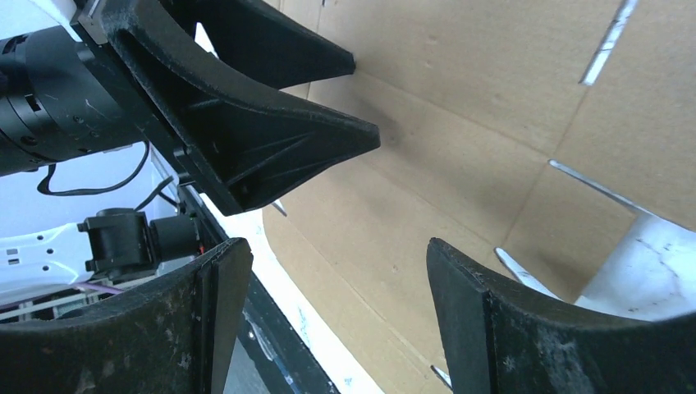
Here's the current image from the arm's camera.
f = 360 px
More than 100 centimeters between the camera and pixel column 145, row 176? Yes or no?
no
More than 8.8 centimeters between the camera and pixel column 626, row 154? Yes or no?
yes
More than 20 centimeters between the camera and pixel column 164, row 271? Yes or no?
yes
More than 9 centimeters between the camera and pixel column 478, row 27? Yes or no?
yes
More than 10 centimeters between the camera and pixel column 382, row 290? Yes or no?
yes
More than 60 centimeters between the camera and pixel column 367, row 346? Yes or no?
no
